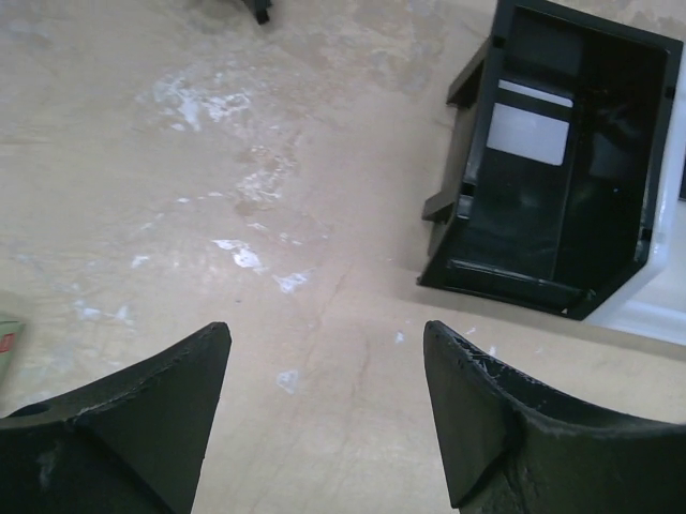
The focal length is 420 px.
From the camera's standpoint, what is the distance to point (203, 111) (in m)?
0.30

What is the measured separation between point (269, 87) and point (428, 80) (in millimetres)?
119

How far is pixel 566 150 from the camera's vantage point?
1.050ft

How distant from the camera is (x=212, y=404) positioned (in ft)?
0.42

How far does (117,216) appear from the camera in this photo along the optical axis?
288mm

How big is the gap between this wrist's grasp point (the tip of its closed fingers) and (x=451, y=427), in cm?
5.5

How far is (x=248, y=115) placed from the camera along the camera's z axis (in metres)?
0.30

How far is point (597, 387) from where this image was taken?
317 mm

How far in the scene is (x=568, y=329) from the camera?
0.32m

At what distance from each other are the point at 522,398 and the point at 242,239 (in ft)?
0.81

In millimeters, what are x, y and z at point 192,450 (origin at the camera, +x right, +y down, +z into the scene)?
(-41, 50, 109)

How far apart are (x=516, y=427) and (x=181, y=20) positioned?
340mm

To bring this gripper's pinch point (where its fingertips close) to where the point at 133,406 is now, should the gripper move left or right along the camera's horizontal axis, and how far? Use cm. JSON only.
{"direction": "left", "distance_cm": 3.3}

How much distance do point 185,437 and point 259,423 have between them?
200mm

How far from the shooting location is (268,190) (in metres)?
0.30

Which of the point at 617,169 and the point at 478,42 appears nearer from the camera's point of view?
the point at 617,169

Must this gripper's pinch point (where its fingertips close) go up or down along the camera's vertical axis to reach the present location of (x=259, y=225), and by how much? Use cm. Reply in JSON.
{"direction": "up", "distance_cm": 5.0}

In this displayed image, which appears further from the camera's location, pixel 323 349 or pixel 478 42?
pixel 478 42

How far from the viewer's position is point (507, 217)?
0.31m

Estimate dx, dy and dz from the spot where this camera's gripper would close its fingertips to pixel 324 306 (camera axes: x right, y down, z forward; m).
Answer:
(-0.009, 0.008, 0.151)

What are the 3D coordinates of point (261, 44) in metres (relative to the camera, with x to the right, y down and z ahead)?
(-0.064, -0.159, 0.304)

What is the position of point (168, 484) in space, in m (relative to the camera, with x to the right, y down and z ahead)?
(-0.041, 0.052, 0.095)

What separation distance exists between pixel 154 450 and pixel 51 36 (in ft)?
1.08

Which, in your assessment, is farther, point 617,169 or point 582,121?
point 582,121

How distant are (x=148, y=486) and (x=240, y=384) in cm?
21.2
